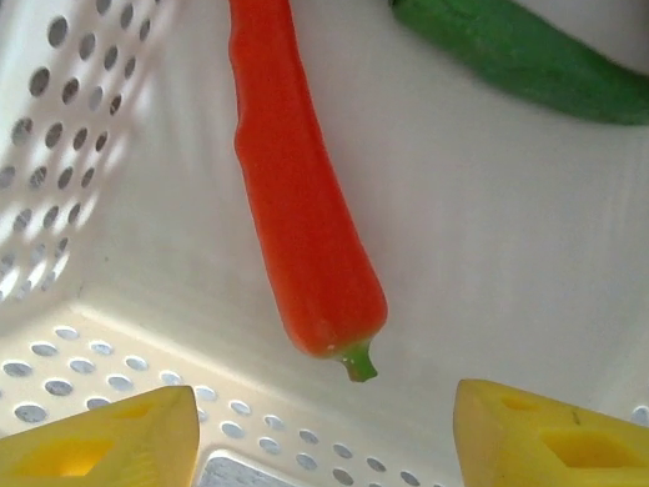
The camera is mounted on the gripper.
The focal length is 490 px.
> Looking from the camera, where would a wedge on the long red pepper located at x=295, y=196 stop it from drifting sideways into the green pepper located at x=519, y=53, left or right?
Right.
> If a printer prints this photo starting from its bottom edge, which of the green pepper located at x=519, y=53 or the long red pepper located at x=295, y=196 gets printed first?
The long red pepper.
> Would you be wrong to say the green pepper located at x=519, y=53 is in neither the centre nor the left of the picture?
No.
